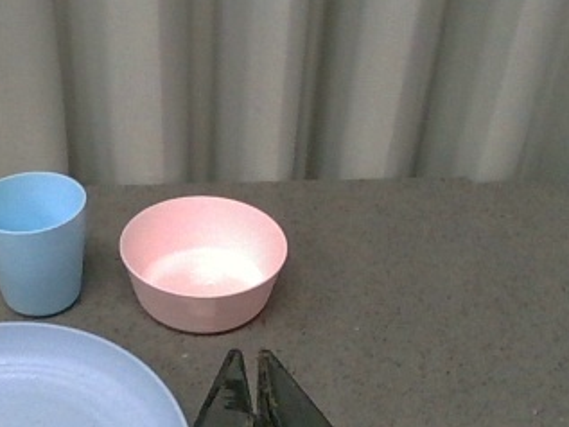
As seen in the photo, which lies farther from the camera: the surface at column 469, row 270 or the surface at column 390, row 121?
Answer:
The surface at column 390, row 121.
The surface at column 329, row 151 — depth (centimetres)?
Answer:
Its depth is about 71.1 centimetres.
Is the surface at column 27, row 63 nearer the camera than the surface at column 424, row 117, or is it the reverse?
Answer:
I'd say the surface at column 27, row 63.
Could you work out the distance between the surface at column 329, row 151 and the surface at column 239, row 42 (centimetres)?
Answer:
approx 14.7 centimetres
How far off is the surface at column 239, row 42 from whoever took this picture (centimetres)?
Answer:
It's about 62.9 centimetres away.
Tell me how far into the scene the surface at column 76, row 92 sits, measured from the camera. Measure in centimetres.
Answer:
63.2 centimetres or so.
